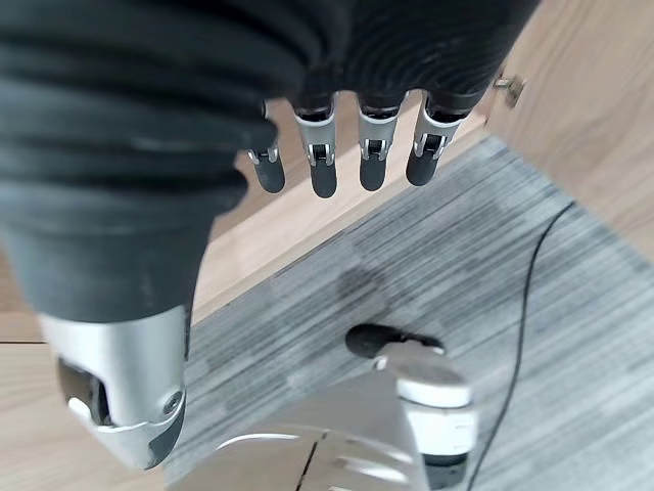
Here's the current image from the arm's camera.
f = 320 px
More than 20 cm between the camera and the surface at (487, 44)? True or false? false
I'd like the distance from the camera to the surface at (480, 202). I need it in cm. 63.9 cm
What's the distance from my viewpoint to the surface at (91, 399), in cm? 7.2 cm
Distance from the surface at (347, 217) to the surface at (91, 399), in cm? 60.4 cm
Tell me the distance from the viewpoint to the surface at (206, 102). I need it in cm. 5.1 cm
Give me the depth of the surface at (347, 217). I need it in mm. 651 mm
